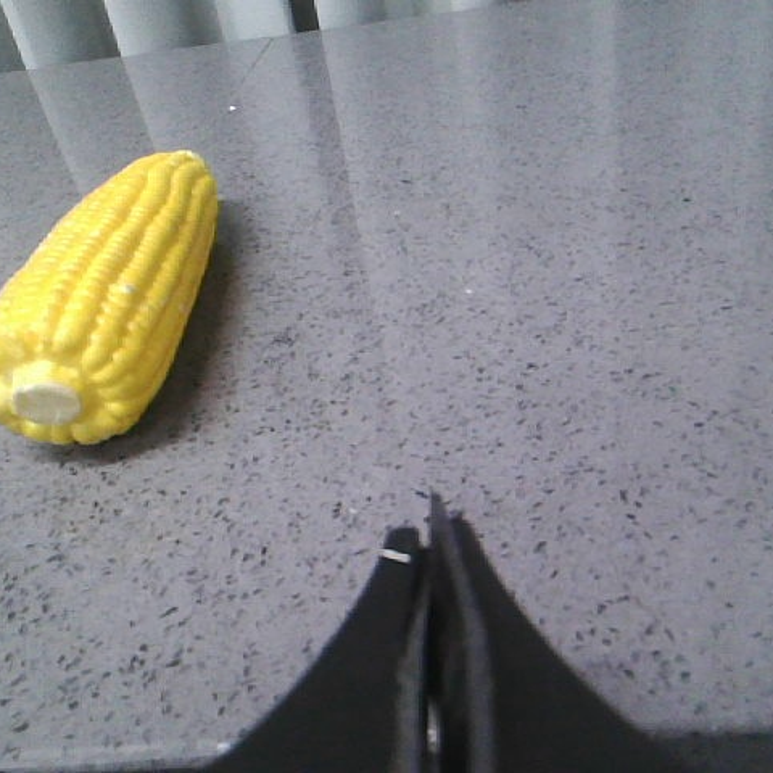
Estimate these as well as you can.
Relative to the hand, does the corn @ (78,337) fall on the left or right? Left.
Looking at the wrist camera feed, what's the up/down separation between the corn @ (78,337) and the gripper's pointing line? Up: 0.005 m.
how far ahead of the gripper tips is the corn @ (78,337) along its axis 0.100 m.
